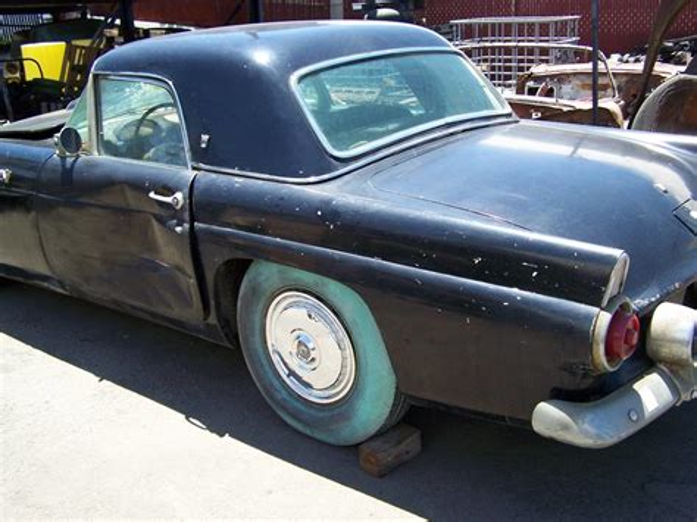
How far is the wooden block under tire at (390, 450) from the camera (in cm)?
299.8
